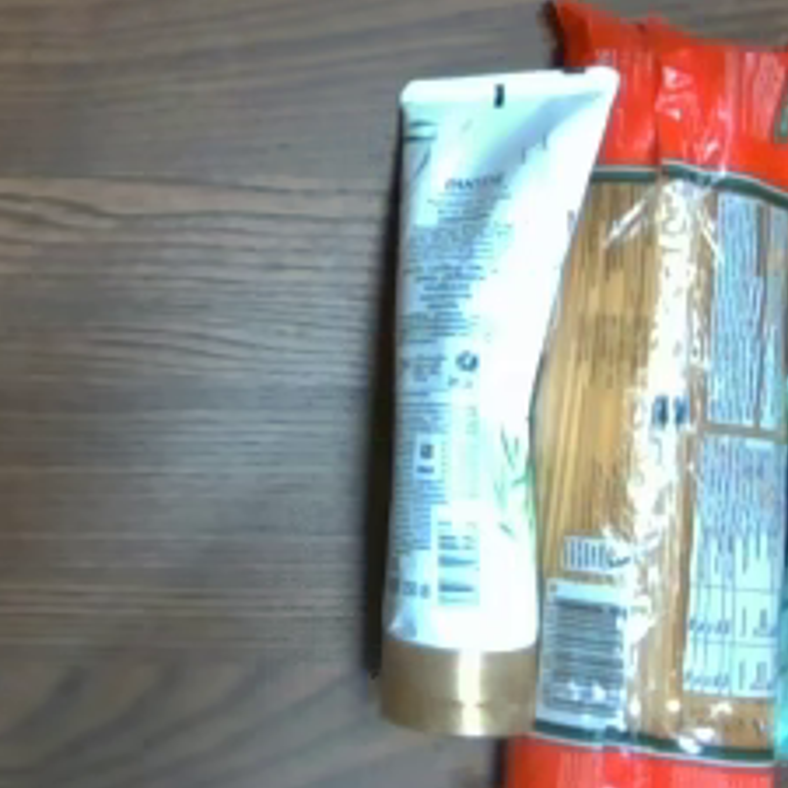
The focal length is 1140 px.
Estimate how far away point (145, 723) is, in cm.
37.1
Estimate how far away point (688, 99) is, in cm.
37.1
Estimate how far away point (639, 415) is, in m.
0.361
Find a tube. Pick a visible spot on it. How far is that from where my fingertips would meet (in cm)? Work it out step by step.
Where the fingertips would meet: at (250, 697), depth ≈ 9.5 cm
Tube: at (502, 131), depth ≈ 37.1 cm
Forward = object depth − fingertip depth = 37.1 − 9.5 = 27.6 cm
Right of the fingertips ≈ 7.9 cm
Down from the fingertips ≈ -8.7 cm
Distance = √(forward² + right² + down²) = √(27.6² + 7.9² + (-8.7)²) = 30.0 cm
